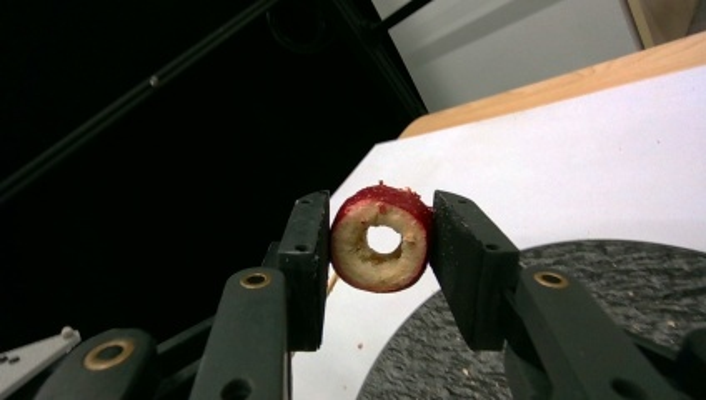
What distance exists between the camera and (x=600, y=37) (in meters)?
1.153

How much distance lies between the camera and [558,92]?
38.6cm

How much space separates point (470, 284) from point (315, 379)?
244 millimetres

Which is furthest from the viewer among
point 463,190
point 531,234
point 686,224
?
point 463,190

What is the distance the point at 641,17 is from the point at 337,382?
1.369 meters

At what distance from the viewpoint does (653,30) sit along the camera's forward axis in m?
1.096

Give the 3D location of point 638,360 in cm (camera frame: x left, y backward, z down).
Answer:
(-3.8, -4.8, 2.2)

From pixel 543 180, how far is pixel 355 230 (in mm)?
249

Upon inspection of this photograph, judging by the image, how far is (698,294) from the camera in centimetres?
14.7

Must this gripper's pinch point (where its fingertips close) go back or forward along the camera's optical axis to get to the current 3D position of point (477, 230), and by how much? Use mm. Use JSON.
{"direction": "back", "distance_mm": 36}

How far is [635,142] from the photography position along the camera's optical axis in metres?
0.253

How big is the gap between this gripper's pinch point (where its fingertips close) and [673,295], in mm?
138

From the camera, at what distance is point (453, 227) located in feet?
0.275

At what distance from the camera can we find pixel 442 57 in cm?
152.1

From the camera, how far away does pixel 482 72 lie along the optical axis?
1462 mm

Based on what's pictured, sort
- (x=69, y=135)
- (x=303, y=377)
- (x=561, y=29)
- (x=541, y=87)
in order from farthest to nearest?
(x=561, y=29), (x=69, y=135), (x=541, y=87), (x=303, y=377)

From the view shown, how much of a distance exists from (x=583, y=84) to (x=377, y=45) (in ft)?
3.653

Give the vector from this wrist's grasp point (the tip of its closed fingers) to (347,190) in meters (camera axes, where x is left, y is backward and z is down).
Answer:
(0.016, -0.421, -0.019)

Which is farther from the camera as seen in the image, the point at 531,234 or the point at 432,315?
the point at 531,234

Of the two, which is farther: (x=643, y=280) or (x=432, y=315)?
(x=432, y=315)

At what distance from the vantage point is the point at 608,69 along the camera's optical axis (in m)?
0.364

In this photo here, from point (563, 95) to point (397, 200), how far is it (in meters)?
0.373

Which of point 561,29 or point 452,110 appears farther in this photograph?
point 561,29

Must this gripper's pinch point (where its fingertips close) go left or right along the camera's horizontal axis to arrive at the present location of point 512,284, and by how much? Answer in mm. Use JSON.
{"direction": "right", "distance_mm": 22}

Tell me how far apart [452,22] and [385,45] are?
0.899 ft

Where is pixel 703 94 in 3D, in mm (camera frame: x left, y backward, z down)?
(-241, -247, -72)

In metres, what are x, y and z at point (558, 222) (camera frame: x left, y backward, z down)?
(-0.140, -0.243, 0.016)
